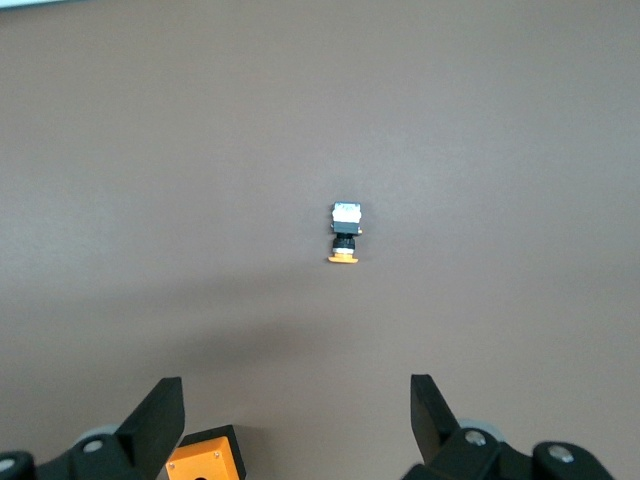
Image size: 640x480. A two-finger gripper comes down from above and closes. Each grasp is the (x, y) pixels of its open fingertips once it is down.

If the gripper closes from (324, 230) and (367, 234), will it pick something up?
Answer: Yes

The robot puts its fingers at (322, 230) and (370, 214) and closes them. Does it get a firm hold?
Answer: Yes

